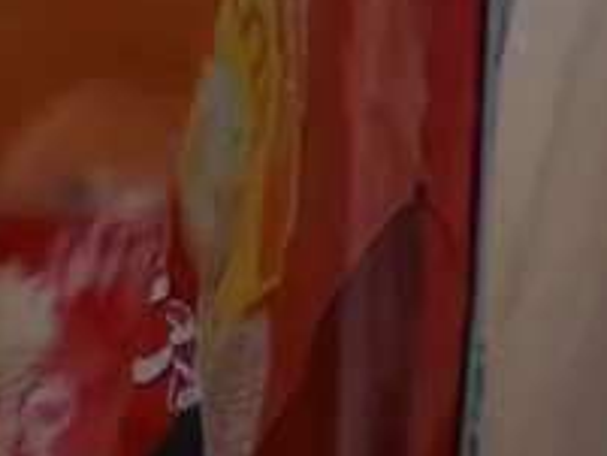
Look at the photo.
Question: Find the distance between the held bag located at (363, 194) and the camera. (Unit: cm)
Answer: 6.6 cm

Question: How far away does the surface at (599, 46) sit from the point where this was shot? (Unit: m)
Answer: 0.340 m

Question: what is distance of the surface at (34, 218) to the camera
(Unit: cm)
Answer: 28.2 cm

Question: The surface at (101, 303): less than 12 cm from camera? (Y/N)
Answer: N

